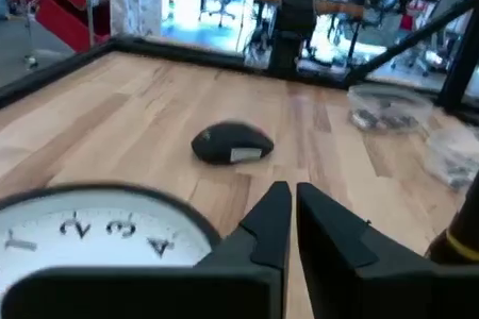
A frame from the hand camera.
<question>Which sideways direction, left or right, would not bring the gripper nearer to the computer mouse as the camera sees it?</question>
<answer>Right.</answer>
<question>If you stuck a marker halfway between the clock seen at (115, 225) and the computer mouse, which side of the marker would the computer mouse be on, left or right?</question>
<answer>Right.</answer>
<question>If objects were handed over in order from the top of the image to the bottom, which of the computer mouse or the clock would be handed over first?</question>
<answer>The computer mouse.</answer>
<question>Which direction, left or right, do you sweep the clock to get it farther from the gripper, as the camera sees it?</question>
<answer>Left.</answer>
